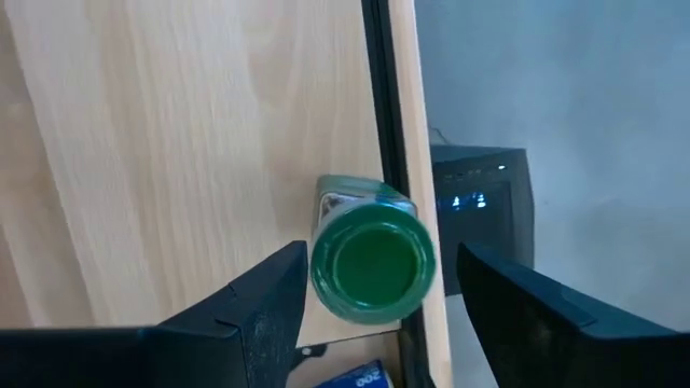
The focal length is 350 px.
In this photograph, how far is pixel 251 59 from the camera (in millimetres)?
203

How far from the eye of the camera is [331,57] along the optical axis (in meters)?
0.206

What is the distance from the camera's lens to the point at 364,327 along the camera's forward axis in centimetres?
23.5

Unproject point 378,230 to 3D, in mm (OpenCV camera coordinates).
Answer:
(9, 12, 116)

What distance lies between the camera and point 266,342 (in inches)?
2.78

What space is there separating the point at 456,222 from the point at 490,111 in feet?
1.894

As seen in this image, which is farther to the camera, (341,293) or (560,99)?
(560,99)

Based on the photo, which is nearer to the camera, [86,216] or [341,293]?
[341,293]

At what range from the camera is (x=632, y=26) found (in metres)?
1.028

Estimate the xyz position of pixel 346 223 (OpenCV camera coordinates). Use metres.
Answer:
(-0.002, 0.010, 0.117)

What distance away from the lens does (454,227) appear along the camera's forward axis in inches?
22.84

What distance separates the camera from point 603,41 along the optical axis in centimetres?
102.5

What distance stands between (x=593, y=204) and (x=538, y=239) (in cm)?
21.3

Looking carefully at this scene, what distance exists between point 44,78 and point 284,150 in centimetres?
13.9

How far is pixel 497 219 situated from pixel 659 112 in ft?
2.998

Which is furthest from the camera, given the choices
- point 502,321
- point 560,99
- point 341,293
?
point 560,99

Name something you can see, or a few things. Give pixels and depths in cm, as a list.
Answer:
- green-capped jar (371,262): 11.7 cm

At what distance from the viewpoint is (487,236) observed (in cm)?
58.8
